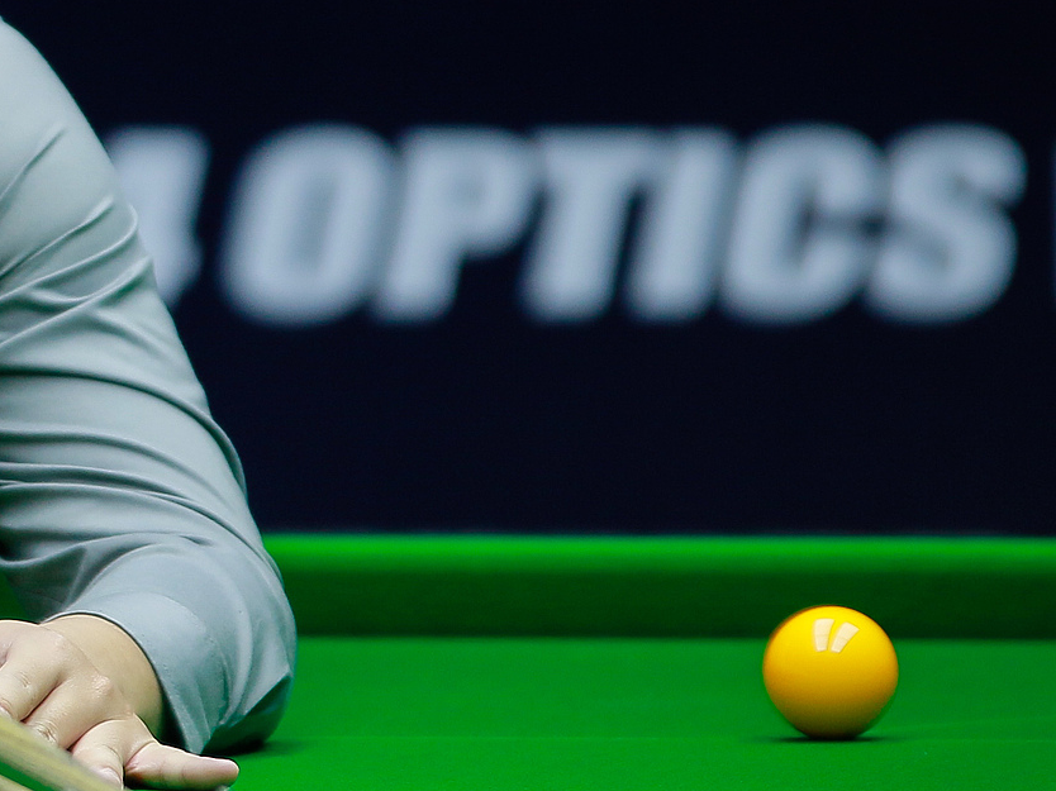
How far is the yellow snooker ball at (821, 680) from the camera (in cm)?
906.1
